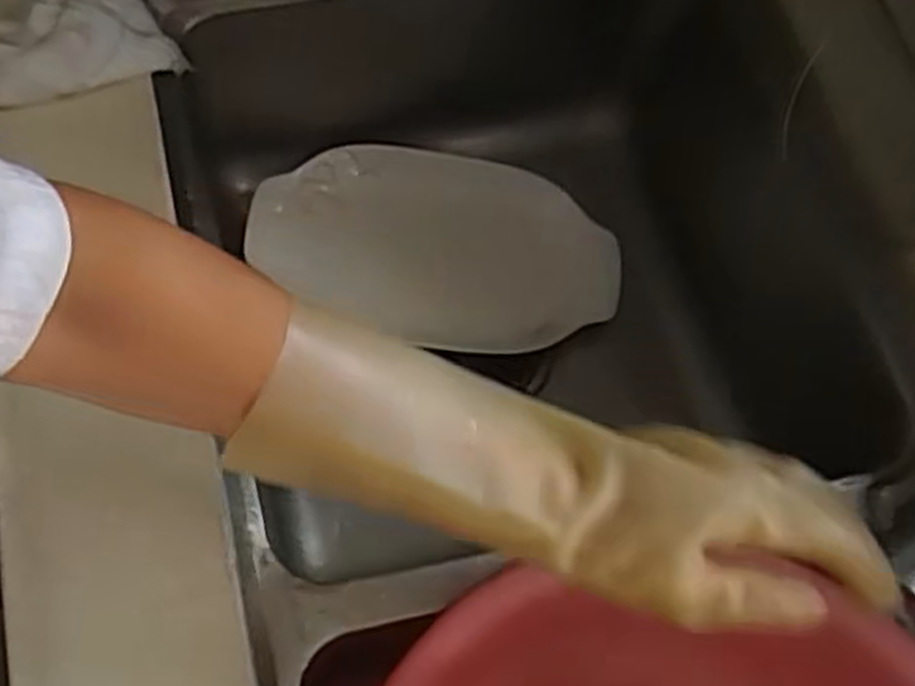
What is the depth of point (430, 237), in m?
0.802
